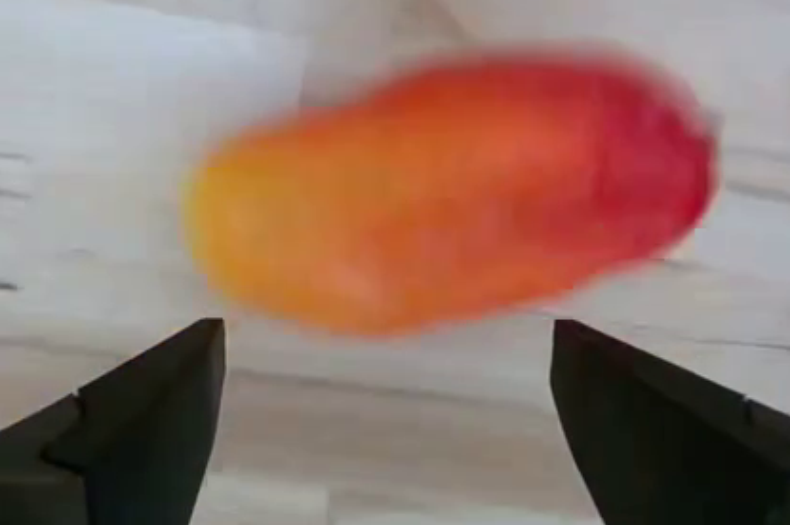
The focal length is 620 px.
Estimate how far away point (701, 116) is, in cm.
17.9
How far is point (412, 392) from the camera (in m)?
0.188
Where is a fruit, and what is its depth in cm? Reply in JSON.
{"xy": [425, 206], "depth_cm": 15.8}
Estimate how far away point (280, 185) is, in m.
0.160
